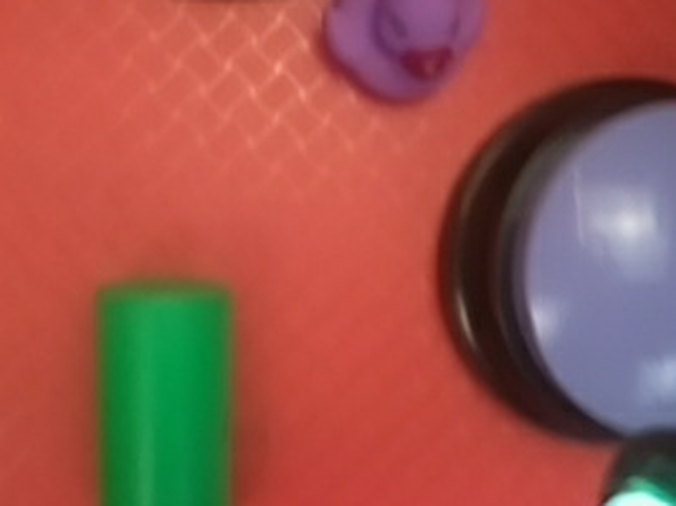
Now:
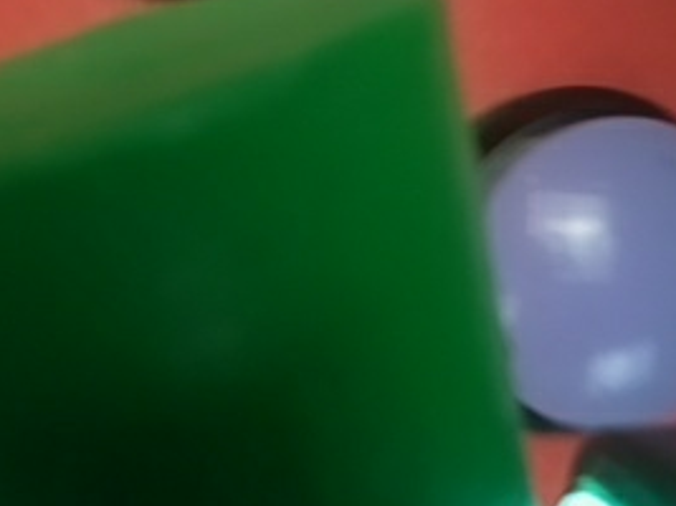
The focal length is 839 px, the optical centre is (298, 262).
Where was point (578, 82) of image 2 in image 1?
[617, 75]
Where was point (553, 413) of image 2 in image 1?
[604, 416]
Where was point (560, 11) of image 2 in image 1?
[596, 2]
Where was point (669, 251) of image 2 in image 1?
out of view
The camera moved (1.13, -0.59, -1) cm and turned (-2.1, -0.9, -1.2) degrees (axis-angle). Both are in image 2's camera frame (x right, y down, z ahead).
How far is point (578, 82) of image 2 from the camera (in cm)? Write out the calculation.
Same point in image 1: (617, 75)
Lens distortion: small
With the camera's turn undone = (617, 75) rotated by (2.1, 0.9, 1.2) degrees = (639, 48)
Shift in x = 639 - 578 = 61 px
Pixels from centre = 639 - 298 = 341 px
Depth = (focal length * move right - pixels from centre * move ahead) / shift = (839 * 1.13 - 341 * (-1)) / 61 = (948.07 - (-341)) / 61 = 1289.07 / 61 = 21.1 cm
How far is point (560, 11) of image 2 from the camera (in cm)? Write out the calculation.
Same point in image 1: (596, 2)
Lens distortion: small
With the camera's turn undone = (596, 2) rotated by (2.1, 0.9, 1.2) degrees = (620, -27)
Shift in x = 620 - 560 = 60 px
Pixels from centre = 620 - 298 = 322 px
Depth = (focal length * move right - pixels from centre * move ahead) / shift = (839 * 1.13 - 322 * (-1)) / 60 = (948.07 - (-322)) / 60 = 1270.07 / 60 = 21.2 cm
